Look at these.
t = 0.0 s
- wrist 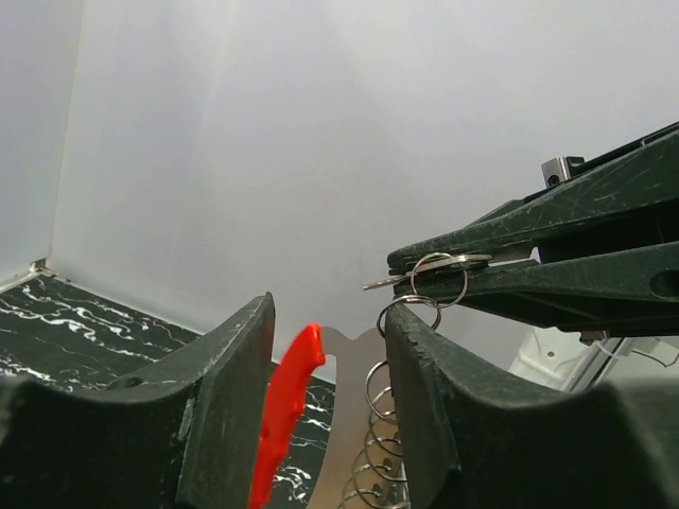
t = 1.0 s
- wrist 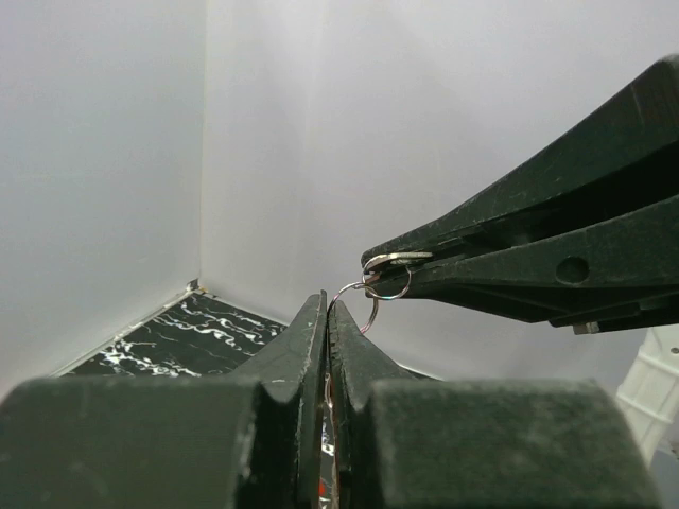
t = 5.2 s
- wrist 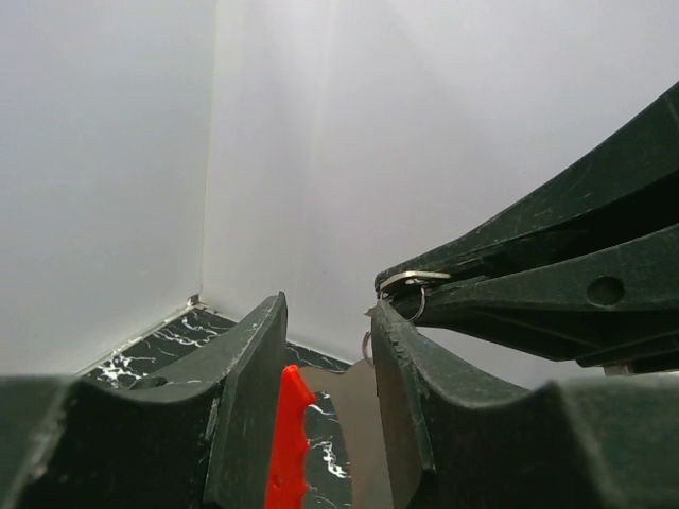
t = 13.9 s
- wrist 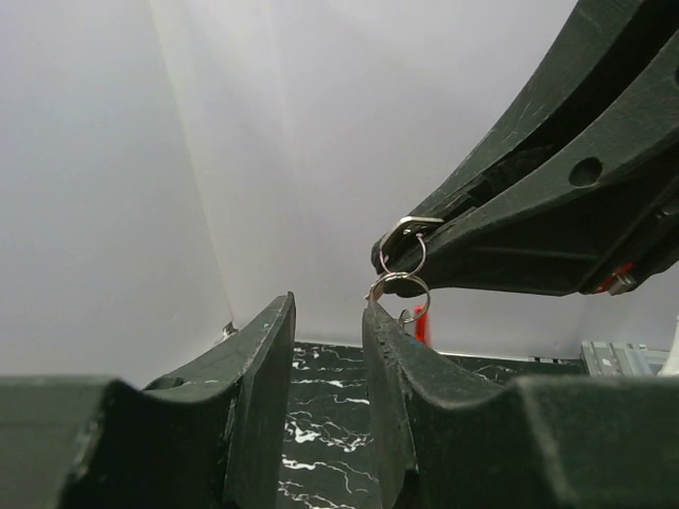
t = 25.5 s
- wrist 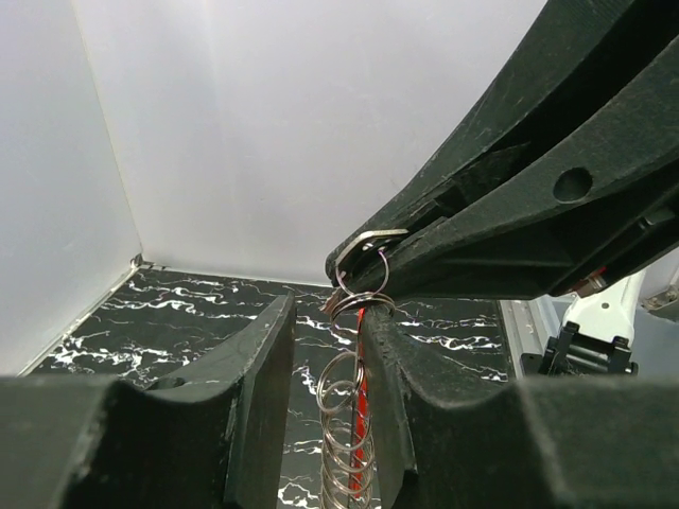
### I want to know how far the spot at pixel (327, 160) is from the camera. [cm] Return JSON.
{"answer_cm": 70.7}

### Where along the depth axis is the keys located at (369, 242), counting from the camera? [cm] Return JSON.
{"answer_cm": 13.4}

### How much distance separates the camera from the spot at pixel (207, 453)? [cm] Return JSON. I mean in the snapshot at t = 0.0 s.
{"answer_cm": 7.4}

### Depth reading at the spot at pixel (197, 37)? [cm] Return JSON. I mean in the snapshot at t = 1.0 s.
{"answer_cm": 77.3}

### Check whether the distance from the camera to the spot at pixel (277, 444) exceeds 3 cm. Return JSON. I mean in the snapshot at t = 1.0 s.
{"answer": true}

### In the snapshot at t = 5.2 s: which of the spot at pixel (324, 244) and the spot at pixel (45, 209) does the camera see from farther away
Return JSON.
{"answer": "spot at pixel (324, 244)"}

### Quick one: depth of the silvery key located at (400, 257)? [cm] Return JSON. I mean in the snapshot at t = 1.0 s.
{"answer_cm": 16.1}

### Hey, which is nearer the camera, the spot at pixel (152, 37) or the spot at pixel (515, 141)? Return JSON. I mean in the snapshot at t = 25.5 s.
{"answer": "spot at pixel (515, 141)"}

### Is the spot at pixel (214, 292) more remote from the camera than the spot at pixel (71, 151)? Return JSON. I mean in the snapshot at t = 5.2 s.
{"answer": true}

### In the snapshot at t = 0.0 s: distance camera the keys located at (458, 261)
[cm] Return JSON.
{"answer_cm": 13.3}

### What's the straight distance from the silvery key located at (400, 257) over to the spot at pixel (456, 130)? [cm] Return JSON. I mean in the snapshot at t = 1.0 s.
{"answer_cm": 56.4}

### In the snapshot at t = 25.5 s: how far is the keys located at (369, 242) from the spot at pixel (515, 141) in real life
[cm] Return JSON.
{"answer_cm": 5.3}

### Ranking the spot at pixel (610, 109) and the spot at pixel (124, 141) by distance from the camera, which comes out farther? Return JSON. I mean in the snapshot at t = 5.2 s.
{"answer": "spot at pixel (124, 141)"}

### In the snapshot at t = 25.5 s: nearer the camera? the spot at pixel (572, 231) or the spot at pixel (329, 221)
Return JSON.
{"answer": "spot at pixel (572, 231)"}

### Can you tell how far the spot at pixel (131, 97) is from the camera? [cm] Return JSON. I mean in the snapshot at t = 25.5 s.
{"answer_cm": 72.4}

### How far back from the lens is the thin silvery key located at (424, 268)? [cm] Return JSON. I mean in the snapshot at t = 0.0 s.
{"answer_cm": 13.7}

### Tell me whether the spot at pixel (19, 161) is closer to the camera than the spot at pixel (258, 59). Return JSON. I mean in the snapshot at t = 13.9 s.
{"answer": true}

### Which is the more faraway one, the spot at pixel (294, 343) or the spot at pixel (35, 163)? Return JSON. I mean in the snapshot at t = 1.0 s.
{"answer": "spot at pixel (35, 163)"}

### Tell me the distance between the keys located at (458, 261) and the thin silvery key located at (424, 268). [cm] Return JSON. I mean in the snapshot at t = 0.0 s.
{"answer_cm": 1.1}

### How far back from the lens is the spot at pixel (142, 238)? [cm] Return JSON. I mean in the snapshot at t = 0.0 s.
{"answer_cm": 77.9}

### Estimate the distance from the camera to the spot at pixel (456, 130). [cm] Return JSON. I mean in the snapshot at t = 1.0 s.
{"answer_cm": 65.9}

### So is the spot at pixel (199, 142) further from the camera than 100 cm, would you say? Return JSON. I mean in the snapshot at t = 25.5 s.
{"answer": false}

